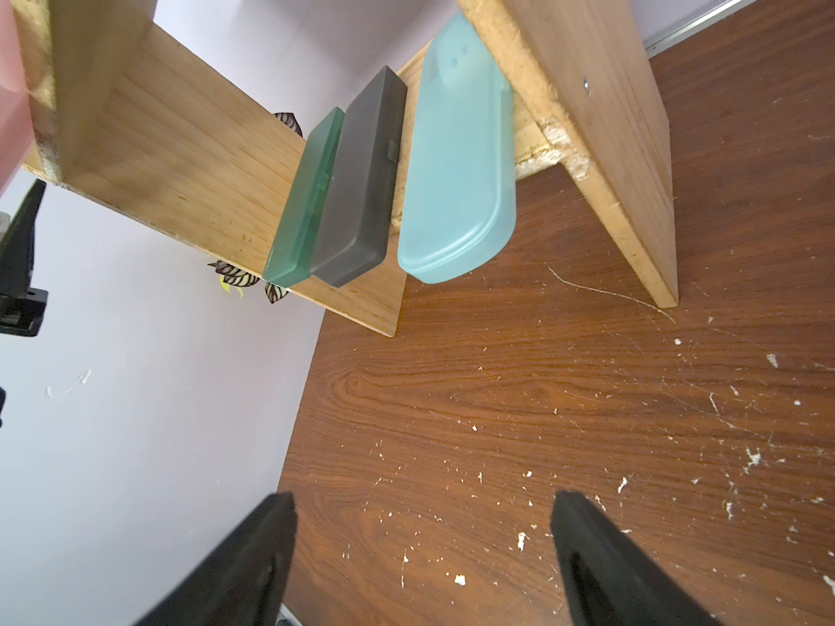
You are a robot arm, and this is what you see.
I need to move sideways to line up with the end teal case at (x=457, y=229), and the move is 1.9 cm right.
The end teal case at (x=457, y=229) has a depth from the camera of 18.2 cm.
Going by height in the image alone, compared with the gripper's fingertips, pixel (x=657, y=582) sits lower.
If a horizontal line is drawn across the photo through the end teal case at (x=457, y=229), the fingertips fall below it.
